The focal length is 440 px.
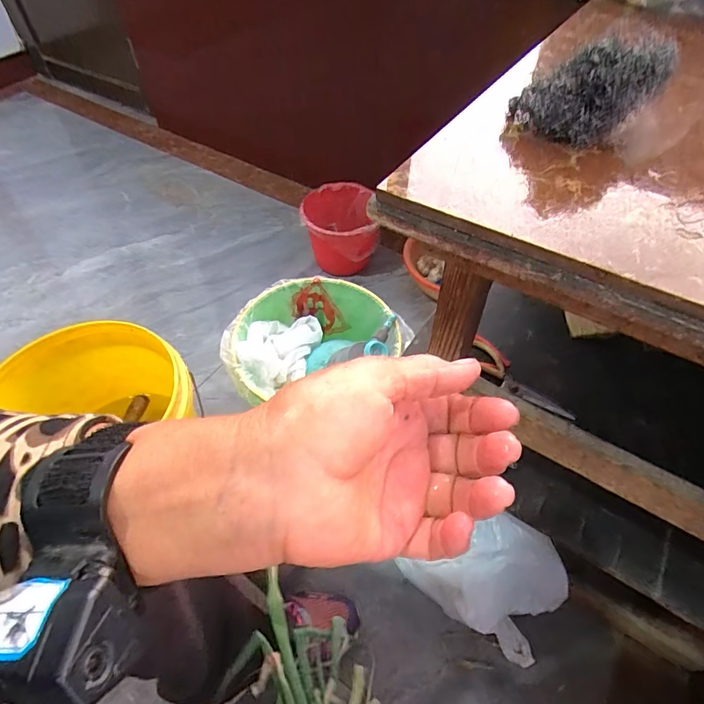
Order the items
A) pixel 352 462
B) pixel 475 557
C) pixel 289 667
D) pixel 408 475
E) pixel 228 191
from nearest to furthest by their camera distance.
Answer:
pixel 352 462 < pixel 408 475 < pixel 289 667 < pixel 475 557 < pixel 228 191

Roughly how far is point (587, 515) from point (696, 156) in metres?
0.327

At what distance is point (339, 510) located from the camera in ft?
0.550

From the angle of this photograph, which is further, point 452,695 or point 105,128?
point 105,128

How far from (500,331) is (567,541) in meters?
0.269

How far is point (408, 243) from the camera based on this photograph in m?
0.989

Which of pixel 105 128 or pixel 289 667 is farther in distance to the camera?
pixel 105 128

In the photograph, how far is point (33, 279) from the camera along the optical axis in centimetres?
108.1

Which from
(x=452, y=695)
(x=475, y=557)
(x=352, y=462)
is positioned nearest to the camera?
(x=352, y=462)

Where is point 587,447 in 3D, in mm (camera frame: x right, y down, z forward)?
(188, 76, 359)

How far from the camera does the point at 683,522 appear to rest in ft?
1.150

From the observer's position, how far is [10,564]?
0.572 feet

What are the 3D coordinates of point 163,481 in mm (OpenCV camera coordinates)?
(-72, 49, 169)

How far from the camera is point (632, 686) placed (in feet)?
1.969

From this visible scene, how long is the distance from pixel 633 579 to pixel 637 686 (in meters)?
0.324

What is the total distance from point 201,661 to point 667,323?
0.440 meters

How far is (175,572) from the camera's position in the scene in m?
0.173

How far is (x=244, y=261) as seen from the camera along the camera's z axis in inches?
43.53

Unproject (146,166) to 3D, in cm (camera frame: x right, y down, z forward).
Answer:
(-65.1, -58.8, 138.7)

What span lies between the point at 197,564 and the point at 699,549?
1.586 feet

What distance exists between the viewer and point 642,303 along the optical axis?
0.217 m

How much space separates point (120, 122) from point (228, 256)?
906mm

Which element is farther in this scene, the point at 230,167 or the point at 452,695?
the point at 230,167
